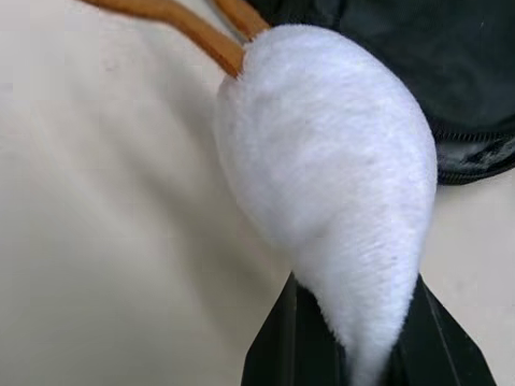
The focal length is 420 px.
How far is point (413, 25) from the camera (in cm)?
14.9
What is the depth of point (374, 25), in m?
0.145
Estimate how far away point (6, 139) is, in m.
0.126
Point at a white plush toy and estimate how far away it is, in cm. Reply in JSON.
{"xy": [325, 144], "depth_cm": 6.7}
